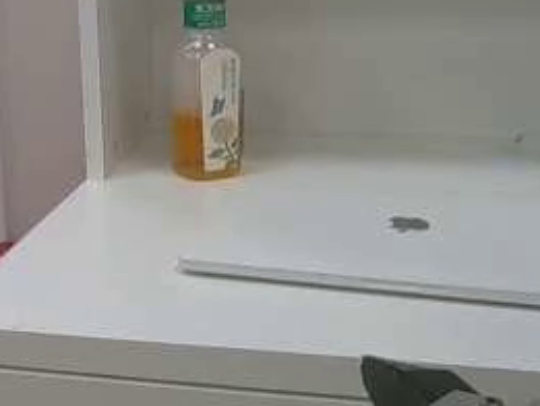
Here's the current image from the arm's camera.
[INFO] farthest of the spot at pixel column 418, row 117 and the laptop at column 435, row 255: The spot at pixel column 418, row 117
[INFO] foreground pick, the spot at pixel column 394, row 226 vs the spot at pixel column 408, row 336: The spot at pixel column 408, row 336
[INFO] the spot at pixel column 191, row 351 camera depth: 43.0cm
[INFO] excess range of the spot at pixel column 421, row 158 relative to the spot at pixel column 131, row 288: 33.5cm
[INFO] the spot at pixel column 15, row 392 observed depth: 44.5cm
[INFO] the spot at pixel column 15, row 392–the laptop at column 435, row 255 distance: 27.3cm
[INFO] the spot at pixel column 191, row 351–the spot at pixel column 418, row 117 distance: 56.3cm
